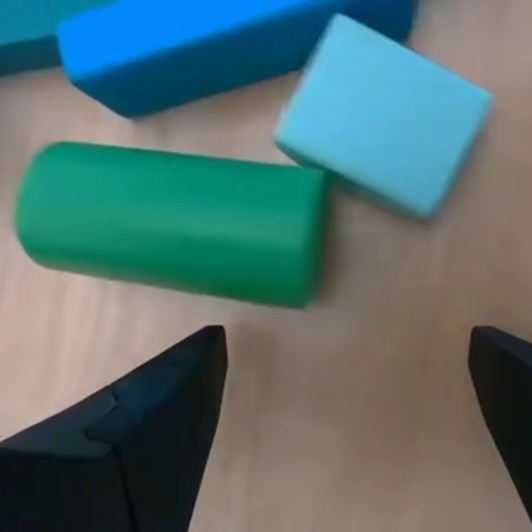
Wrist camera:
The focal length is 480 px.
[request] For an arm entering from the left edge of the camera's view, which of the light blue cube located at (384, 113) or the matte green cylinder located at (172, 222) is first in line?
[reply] the matte green cylinder
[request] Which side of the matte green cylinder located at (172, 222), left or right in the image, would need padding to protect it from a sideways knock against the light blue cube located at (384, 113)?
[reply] right
